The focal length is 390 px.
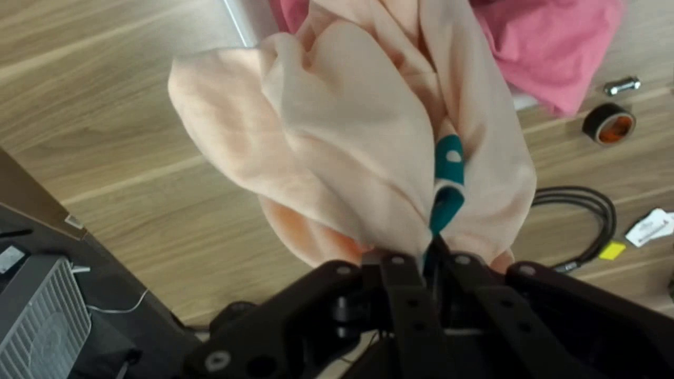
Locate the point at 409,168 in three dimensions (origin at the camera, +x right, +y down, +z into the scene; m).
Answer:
(0.026, -0.009, 0.140)

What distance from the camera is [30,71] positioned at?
40.2 centimetres

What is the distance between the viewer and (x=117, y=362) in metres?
2.214

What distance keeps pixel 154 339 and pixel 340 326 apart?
2355 millimetres

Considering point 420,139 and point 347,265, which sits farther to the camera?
point 420,139

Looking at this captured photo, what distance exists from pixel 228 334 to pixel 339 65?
4.06 inches

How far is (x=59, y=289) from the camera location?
163.1 cm

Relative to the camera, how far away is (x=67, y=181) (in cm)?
48.8

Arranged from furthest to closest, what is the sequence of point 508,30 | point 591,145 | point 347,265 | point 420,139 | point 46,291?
point 46,291 → point 591,145 → point 508,30 → point 420,139 → point 347,265

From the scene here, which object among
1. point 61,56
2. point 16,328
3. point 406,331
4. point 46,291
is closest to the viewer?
point 406,331

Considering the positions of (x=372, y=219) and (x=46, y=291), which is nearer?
(x=372, y=219)

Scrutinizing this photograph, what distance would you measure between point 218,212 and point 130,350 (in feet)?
6.838

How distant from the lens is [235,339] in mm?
90

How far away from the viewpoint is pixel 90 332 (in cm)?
202.0

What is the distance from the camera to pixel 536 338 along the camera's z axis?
0.084m

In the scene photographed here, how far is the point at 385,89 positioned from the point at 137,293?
2063mm

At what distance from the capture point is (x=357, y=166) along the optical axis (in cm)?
13.9

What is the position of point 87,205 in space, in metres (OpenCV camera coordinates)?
(-0.333, 0.018, 0.513)

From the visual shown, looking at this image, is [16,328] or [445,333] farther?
[16,328]

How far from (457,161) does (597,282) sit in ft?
2.271

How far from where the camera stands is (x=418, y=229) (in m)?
0.140

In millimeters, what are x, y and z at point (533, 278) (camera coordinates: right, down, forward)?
(58, 26, 116)
